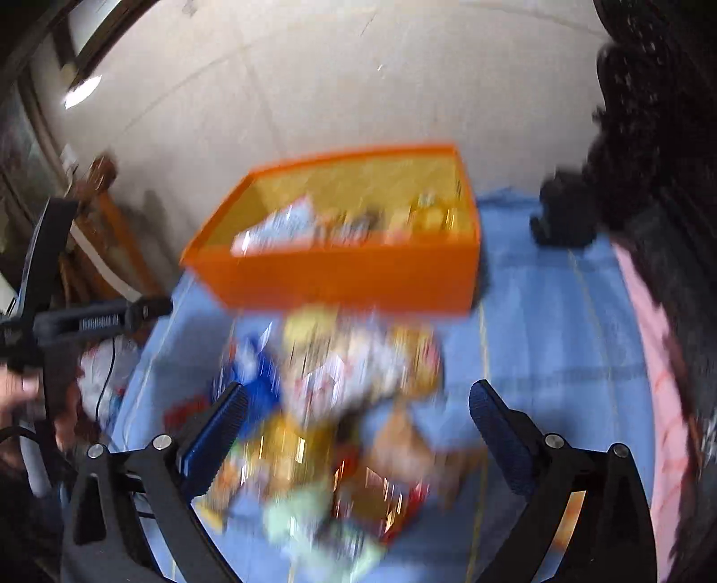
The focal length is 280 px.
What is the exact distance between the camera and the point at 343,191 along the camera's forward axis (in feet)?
1.381

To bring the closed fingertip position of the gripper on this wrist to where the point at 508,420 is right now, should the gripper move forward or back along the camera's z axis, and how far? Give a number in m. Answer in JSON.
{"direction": "back", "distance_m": 0.052}

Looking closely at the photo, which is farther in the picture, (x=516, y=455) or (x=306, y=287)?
(x=306, y=287)

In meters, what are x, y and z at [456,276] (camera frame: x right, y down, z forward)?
(0.089, -0.026, 0.239)

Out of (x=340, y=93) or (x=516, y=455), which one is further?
(x=340, y=93)

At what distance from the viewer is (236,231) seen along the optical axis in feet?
1.264

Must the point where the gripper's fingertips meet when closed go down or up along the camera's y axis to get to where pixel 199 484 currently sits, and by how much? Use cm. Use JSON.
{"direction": "down", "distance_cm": 1.9}

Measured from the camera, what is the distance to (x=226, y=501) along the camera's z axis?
0.691 ft

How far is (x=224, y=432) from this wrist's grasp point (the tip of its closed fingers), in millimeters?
67

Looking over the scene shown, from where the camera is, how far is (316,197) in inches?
17.32

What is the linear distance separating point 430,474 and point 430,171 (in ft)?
1.234

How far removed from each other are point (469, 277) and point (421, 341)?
0.073m

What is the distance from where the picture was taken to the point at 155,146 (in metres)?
0.375

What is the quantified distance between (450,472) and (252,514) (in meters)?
0.198

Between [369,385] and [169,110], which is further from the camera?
[169,110]

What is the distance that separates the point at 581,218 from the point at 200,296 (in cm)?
58.6

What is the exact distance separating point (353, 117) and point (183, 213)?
45.0cm

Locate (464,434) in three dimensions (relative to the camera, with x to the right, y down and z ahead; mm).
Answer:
(97, 117, 218)

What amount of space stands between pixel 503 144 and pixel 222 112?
0.427m

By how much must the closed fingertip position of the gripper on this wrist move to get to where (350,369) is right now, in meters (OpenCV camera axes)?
(-0.007, 0.013, 0.079)

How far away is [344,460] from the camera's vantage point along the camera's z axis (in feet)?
0.671

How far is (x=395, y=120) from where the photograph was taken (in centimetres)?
31.1

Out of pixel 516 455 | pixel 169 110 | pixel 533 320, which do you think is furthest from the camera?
pixel 169 110

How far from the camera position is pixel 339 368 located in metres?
0.209

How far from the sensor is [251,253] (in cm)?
26.3

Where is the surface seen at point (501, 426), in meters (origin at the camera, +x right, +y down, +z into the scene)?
(0.050, 0.042, 0.080)

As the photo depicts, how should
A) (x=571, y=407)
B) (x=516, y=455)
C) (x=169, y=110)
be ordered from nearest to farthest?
(x=516, y=455) < (x=571, y=407) < (x=169, y=110)
